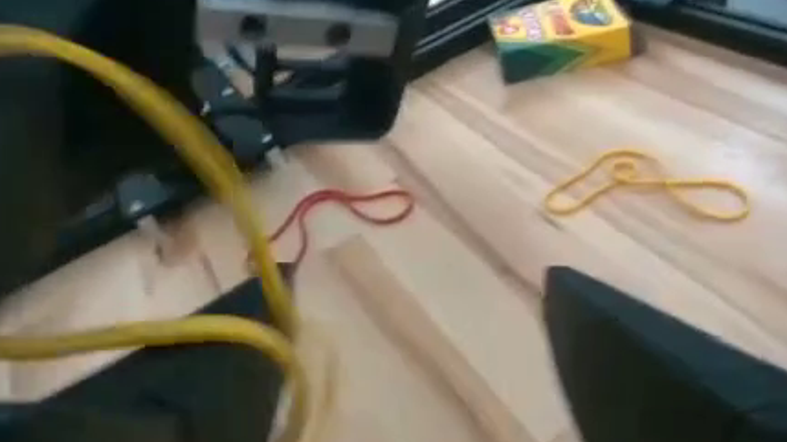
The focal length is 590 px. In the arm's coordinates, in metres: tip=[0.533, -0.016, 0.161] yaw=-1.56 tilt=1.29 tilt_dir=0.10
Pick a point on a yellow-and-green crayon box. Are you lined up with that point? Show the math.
Yellow-and-green crayon box: at (565, 33)
Where the gripper would land, going straight down: below the picture
Offset right in the picture ≈ 0.098 m
Offset up in the picture ≈ 0.350 m
Picture right, in the arm's axes = (cos(yaw), sin(yaw)) = (cos(-1.56), sin(-1.56)) = (0.011, -1.000)
Picture up, in the arm's axes = (-sin(yaw), cos(yaw)) = (1.000, 0.011)
Move = offset right × picture right + offset up × picture up = 0.098 × (0.011, -1.000) + 0.350 × (1.000, 0.011) = (0.351, -0.094) m
New position = tip + move = (0.533, -0.016) + (0.351, -0.094) = (0.884, -0.110) m
Length of the move = √(0.351² + (-0.094)²) = 0.363 m
Lined up (within 0.02 m)? 0.363 ≥ 0.02, so no
